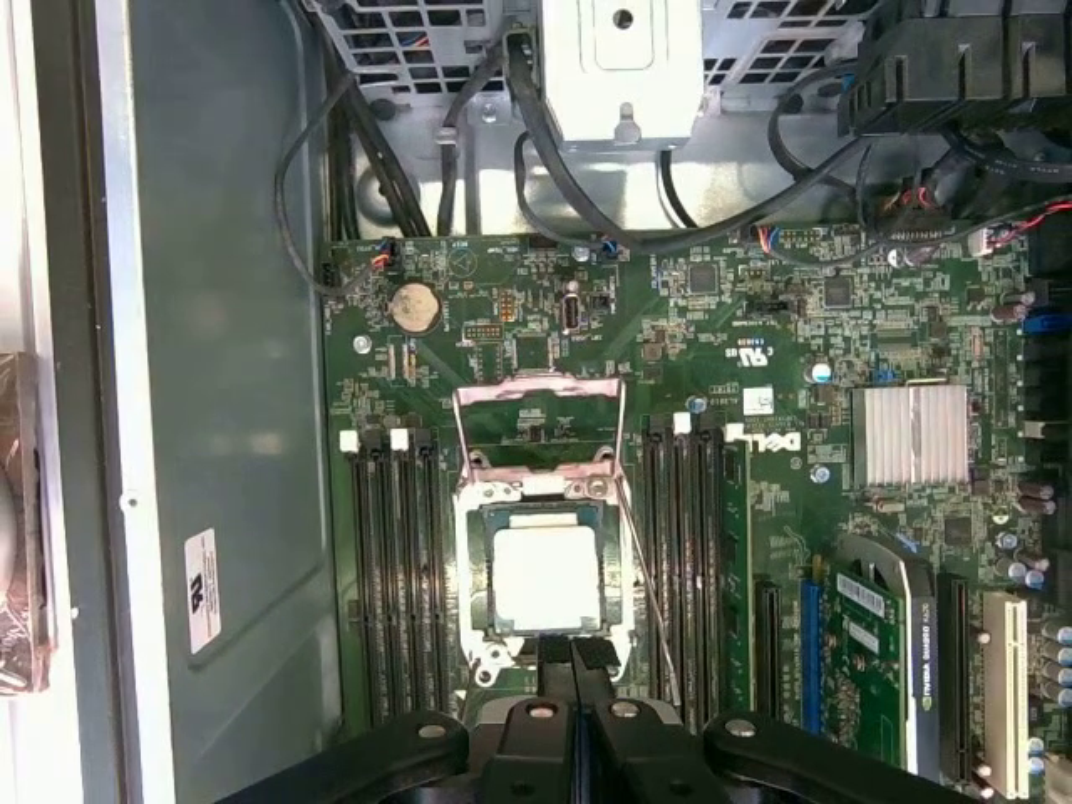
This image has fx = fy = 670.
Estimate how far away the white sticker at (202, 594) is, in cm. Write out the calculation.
True size ≈ 3.1 cm
Edge pixels: (199, 534), (206, 647)
Apparent size = sqrt((206 - 199)^2 + (647 - 534)^2) = 113 px
Depth = focal length * true size / apparent size = 670 * 3.1 / 113 = 18.4 cm
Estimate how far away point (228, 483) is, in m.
0.197
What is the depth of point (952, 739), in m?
0.289
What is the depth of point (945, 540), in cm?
29.3
